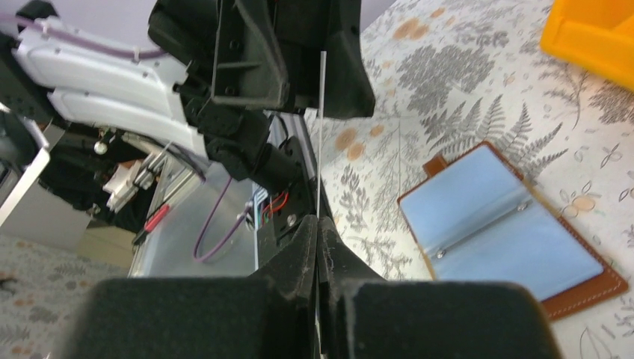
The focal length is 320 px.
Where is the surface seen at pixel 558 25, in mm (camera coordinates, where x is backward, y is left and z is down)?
(-266, -199, -132)

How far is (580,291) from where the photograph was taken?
7.77 inches

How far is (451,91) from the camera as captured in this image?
37.5cm

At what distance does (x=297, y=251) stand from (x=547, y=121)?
11.08 inches

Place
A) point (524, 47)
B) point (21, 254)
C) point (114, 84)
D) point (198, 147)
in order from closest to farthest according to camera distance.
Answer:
point (524, 47) → point (114, 84) → point (198, 147) → point (21, 254)

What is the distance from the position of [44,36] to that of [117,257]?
2.24 m

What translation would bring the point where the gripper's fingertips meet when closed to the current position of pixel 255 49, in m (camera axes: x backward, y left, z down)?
(-0.048, 0.039, -0.100)

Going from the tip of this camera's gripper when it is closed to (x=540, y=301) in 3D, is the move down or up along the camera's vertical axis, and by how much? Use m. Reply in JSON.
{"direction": "down", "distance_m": 0.058}

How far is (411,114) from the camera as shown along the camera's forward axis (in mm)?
401

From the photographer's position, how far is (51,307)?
66.15 inches

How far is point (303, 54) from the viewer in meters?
0.24

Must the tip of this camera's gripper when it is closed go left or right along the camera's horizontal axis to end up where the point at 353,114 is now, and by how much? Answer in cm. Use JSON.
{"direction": "right", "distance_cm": 2.1}

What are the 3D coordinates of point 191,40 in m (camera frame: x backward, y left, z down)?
(-0.289, 0.116, -0.128)

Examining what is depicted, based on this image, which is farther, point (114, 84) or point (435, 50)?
point (435, 50)

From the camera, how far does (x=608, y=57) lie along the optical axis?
0.761 ft

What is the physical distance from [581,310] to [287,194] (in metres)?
0.35

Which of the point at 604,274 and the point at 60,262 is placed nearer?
the point at 604,274

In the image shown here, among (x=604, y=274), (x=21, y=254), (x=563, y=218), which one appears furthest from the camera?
(x=21, y=254)

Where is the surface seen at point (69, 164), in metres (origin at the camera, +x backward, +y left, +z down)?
(-1.202, 0.944, -0.069)

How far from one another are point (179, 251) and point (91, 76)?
1.298 ft

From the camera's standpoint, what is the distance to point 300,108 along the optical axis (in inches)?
9.77

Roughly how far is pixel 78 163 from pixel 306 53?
129.8 centimetres

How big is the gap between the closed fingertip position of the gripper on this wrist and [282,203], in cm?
32.4

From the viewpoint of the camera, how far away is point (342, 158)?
0.45 metres

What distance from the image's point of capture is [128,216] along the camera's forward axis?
135.5 centimetres

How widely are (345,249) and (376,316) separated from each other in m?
0.07
